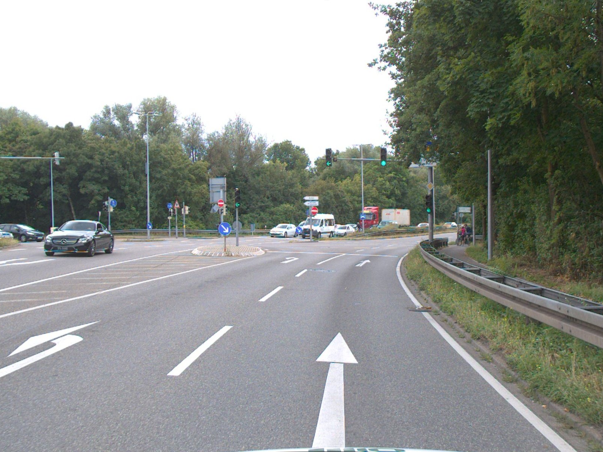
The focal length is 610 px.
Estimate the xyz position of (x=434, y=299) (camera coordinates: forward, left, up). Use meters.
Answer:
(12.90, -2.84, -1.49)

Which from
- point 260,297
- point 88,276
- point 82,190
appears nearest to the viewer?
point 260,297

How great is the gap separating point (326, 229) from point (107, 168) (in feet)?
87.7

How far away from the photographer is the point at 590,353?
6000mm

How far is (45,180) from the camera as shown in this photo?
70.9 meters

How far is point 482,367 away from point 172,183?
73337mm

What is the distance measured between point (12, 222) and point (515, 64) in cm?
8032

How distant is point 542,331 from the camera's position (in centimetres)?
754

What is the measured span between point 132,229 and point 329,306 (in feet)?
219

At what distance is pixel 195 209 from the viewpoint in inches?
3092

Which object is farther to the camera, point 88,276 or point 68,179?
point 68,179

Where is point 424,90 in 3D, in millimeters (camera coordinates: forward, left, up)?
(15669, -3200, 3346)

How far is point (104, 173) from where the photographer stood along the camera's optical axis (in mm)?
72754

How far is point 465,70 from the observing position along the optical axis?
13.4m

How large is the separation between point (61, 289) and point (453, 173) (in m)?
29.9

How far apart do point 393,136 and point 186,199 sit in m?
50.9

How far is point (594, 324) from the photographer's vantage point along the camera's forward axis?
5.82 metres

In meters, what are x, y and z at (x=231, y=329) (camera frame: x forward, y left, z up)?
(8.79, 1.00, -1.41)

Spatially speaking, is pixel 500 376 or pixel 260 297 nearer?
pixel 500 376

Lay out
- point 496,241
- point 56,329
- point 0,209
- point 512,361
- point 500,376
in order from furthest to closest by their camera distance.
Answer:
point 0,209
point 496,241
point 56,329
point 512,361
point 500,376

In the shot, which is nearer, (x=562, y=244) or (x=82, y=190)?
(x=562, y=244)

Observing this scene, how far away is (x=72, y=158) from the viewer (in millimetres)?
72314

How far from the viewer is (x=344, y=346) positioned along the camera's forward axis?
7.67 m
